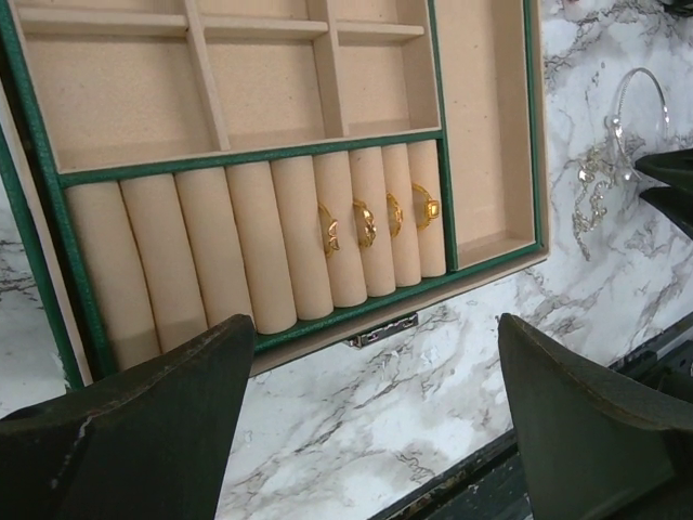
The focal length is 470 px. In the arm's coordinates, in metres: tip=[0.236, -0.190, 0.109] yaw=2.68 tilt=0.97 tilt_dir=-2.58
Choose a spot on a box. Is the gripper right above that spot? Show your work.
Box: at (491, 262)
Spot straight below the gripper: (311, 306)
Offset right in the picture ≈ 0.100 m
Offset up in the picture ≈ 0.012 m
Picture right, in the arm's axes = (cos(yaw), sin(yaw)) = (cos(2.68), sin(2.68)) = (-0.895, 0.445)
Picture up, in the arm's axes = (-sin(yaw), cos(yaw)) = (-0.445, -0.895)
Move = offset right · picture right + offset up · picture up = 0.100 · (-0.895, 0.445) + 0.012 · (-0.445, -0.895) = (-0.095, 0.034) m
Goal = tip + move = (0.236, -0.190) + (-0.095, 0.034) = (0.141, -0.156) m
Distance to move = √((-0.095)² + 0.034²) = 0.101 m
Lined up (within 0.02 m)? 0.101 ≥ 0.02, so no
